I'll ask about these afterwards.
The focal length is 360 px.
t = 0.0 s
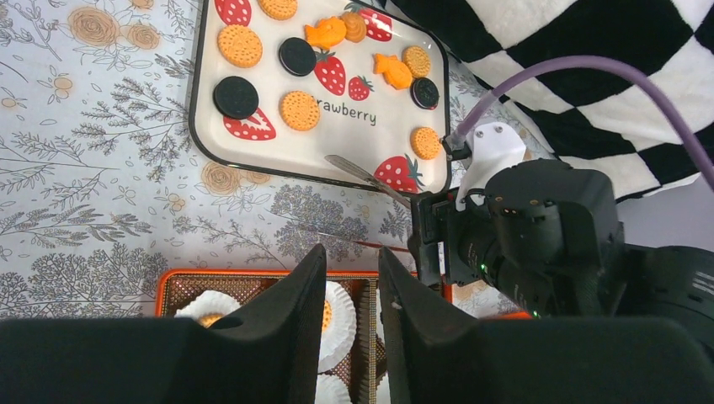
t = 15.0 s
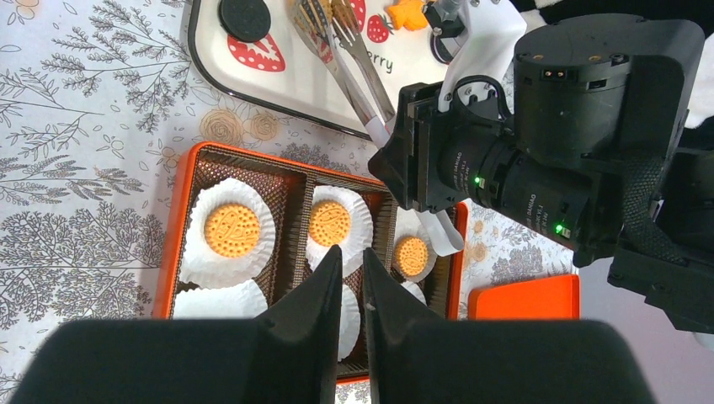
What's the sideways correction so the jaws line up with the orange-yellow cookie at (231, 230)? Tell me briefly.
From here, 11.3 cm to the left.

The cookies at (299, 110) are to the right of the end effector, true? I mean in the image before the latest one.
No.

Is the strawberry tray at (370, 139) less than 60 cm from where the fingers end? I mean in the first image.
Yes.

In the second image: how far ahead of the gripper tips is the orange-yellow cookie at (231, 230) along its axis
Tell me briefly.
Close to 11.0 cm.

